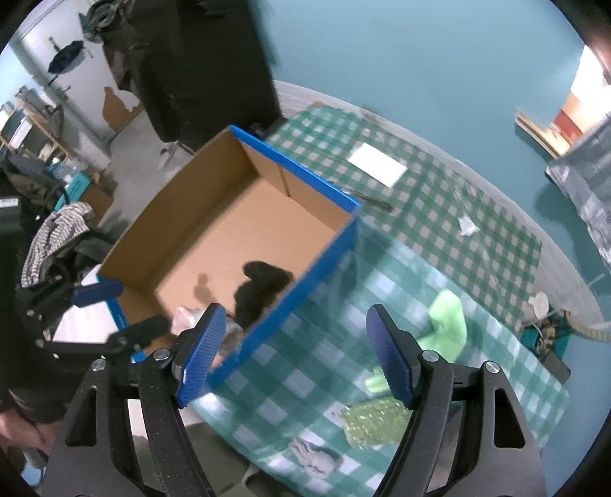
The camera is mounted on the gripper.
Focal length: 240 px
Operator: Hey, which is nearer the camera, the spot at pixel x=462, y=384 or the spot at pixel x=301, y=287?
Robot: spot at pixel x=462, y=384
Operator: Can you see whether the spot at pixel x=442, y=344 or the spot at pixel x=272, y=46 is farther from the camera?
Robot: spot at pixel x=272, y=46
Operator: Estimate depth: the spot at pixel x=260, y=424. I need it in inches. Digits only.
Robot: 10.3
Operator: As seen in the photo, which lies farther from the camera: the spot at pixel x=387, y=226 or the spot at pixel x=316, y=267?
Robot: spot at pixel x=387, y=226
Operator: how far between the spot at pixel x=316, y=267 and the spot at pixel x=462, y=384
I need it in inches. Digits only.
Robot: 7.4
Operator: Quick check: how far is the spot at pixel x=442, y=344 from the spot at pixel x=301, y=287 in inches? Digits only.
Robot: 7.5
